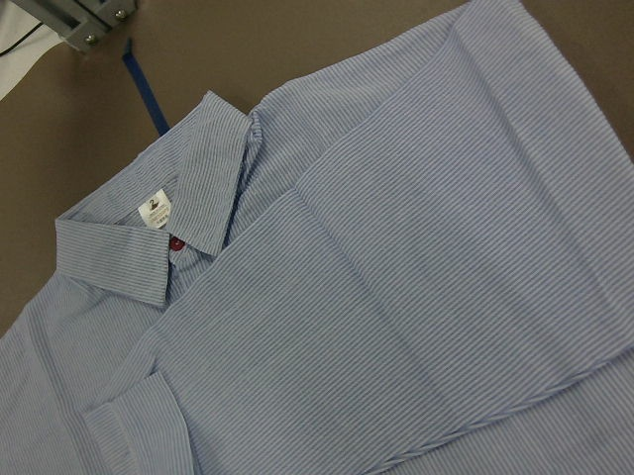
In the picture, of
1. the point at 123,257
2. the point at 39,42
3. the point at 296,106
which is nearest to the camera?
the point at 296,106

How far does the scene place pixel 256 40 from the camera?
343 millimetres

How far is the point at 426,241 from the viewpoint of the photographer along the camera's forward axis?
0.276 meters

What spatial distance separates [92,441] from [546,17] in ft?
1.365

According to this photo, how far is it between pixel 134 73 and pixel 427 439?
345 mm

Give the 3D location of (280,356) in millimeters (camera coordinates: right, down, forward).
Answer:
(-24, 77, 293)

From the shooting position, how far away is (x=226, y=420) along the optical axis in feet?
0.977

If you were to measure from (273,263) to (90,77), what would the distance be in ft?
0.783

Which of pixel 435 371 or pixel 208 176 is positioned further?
pixel 208 176

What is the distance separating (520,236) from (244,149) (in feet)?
0.608

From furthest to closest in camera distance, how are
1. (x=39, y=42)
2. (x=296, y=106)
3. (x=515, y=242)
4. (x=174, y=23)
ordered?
(x=39, y=42), (x=174, y=23), (x=296, y=106), (x=515, y=242)

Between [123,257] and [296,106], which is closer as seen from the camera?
[296,106]

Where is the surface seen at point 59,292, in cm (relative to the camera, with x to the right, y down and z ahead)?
(-20.4, 4.5, 36.2)

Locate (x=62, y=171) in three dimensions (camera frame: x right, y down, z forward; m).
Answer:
(-0.213, -0.054, 0.381)

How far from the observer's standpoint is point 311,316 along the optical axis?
0.291 m

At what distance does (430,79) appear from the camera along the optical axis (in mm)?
294

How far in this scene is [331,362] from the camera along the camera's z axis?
0.282 metres

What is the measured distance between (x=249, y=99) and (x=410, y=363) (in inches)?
8.50

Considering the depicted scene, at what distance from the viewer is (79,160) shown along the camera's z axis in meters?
0.378

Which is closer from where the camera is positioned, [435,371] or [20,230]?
[435,371]

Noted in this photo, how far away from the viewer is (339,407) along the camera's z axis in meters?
0.277

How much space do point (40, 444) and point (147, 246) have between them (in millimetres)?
170

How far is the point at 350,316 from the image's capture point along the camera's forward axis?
28.3 centimetres
